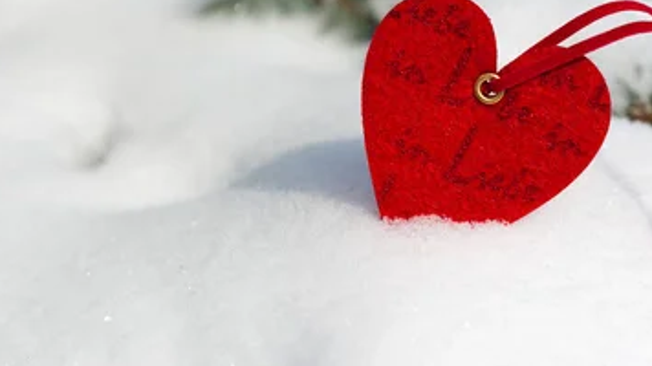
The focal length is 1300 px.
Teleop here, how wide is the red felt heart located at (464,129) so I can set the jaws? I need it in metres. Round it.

0.06 m

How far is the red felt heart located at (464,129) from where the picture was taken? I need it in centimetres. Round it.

33 cm

